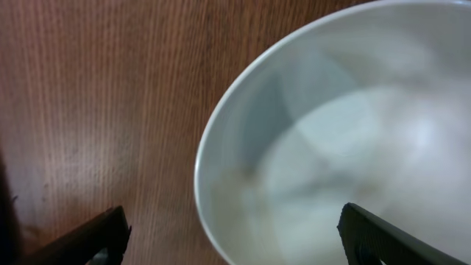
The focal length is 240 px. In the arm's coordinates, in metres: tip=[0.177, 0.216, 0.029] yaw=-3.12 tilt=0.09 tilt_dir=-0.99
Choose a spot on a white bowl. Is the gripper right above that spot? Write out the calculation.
White bowl: at (337, 129)
Going straight down, the gripper lands at: (238, 172)
Gap right in the image ≈ 0.051 m
Gap up in the image ≈ 0.023 m
Image right, in the arm's axes = (cos(yaw), sin(yaw)) = (cos(-3.12), sin(-3.12)) = (-1.000, -0.022)
Image up, in the arm's axes = (-sin(yaw), cos(yaw)) = (0.022, -1.000)
Move = gap right × image right + gap up × image up = 0.051 × (-1.000, -0.022) + 0.023 × (0.022, -1.000) = (-0.050, -0.024) m
Goal = tip + move = (0.177, 0.216) + (-0.050, -0.024) = (0.127, 0.192) m
Distance to move = √((-0.050)² + (-0.024)²) = 0.055 m
Lined up (within 0.02 m)? 0.055 ≥ 0.02, so no
